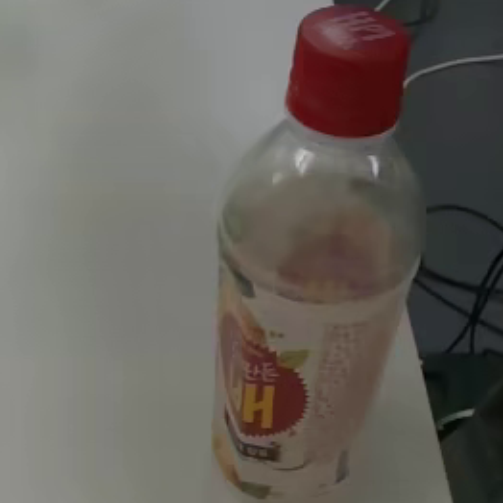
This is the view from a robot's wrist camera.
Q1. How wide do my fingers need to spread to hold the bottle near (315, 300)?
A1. Something like 6.4 cm.

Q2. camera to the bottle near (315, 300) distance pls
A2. It's roughly 23.2 cm from the lens.

